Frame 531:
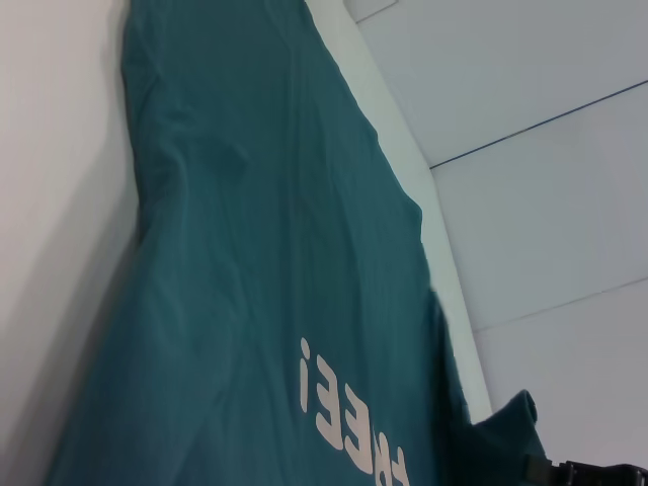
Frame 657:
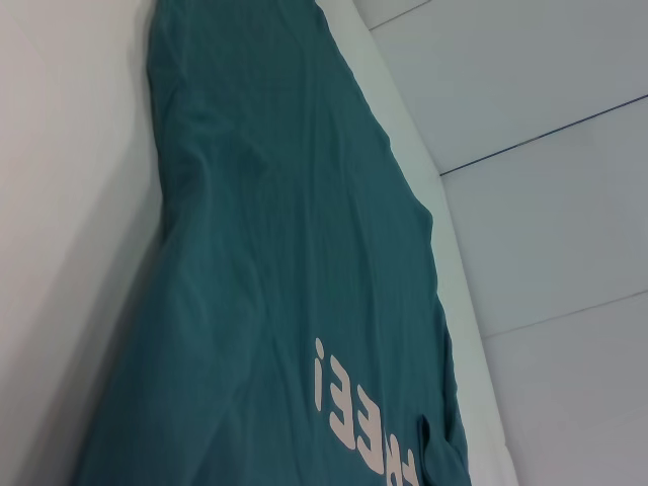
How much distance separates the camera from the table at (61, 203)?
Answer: 21.5 cm.
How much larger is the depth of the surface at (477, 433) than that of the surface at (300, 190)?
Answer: 31.4 cm.
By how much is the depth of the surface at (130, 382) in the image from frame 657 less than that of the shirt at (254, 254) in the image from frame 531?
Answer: 16.2 cm.
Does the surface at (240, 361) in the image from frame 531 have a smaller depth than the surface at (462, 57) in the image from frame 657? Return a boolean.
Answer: True
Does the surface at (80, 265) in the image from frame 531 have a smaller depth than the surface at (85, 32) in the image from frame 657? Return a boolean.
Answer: True
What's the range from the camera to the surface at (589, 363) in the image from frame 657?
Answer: 98.6 cm.
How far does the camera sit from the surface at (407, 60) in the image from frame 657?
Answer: 107.5 cm.
